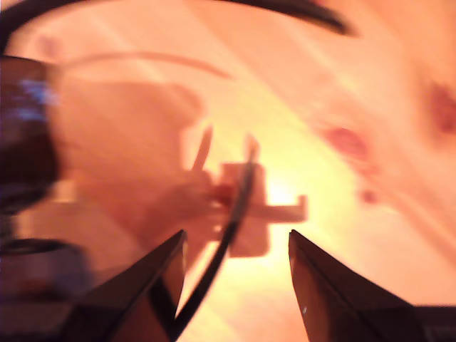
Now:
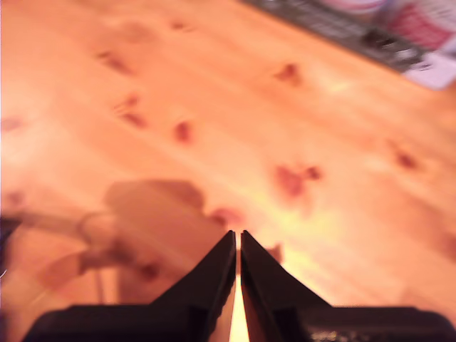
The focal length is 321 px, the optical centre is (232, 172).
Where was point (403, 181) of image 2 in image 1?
out of view
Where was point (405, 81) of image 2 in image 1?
out of view
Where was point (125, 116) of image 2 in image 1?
out of view
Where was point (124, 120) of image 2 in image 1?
out of view
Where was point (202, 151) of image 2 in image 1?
[329, 36]
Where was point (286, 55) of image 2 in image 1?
out of view
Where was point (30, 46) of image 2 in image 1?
out of view
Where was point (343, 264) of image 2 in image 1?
out of view
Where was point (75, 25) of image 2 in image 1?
out of view
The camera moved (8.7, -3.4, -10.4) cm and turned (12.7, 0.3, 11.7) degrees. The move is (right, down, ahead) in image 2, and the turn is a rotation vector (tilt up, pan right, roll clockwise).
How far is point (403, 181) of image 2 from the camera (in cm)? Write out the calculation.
Same point in image 1: out of view, so can't triangulate
Depth ≈ 36.1 cm
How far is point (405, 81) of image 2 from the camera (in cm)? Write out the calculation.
Same point in image 1: out of view, so can't triangulate
Depth ≈ 39.5 cm
